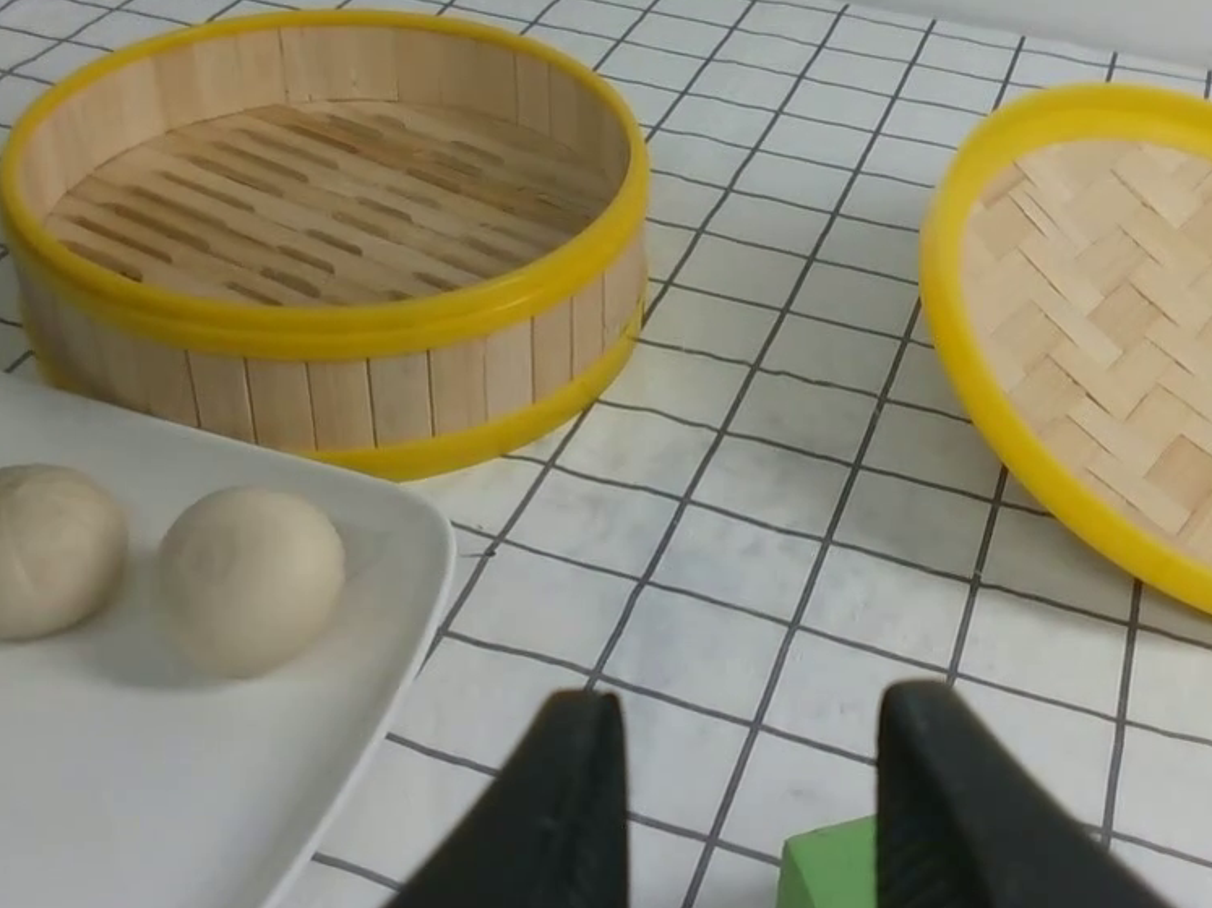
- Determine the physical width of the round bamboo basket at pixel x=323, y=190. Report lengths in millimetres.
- About 203 mm.
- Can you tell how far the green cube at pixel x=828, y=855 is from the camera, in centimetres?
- About 33.4 cm.
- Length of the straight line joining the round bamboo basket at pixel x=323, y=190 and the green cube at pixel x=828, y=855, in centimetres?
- About 33.3 cm.
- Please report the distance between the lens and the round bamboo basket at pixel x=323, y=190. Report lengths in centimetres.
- About 55.4 cm.
